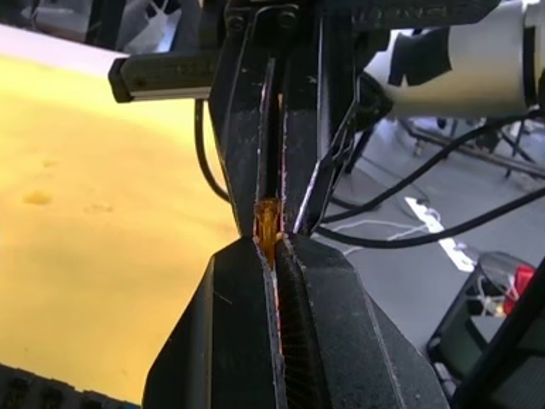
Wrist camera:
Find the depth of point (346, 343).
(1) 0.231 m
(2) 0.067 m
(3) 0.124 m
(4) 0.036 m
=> 2
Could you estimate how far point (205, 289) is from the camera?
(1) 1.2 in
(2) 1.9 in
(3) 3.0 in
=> 3
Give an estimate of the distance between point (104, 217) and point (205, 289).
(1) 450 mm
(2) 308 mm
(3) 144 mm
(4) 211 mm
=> 2
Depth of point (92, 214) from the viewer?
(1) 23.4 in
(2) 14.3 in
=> 2
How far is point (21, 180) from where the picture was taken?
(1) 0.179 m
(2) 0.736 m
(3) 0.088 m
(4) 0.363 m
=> 4
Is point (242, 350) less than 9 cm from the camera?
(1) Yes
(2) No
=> 1
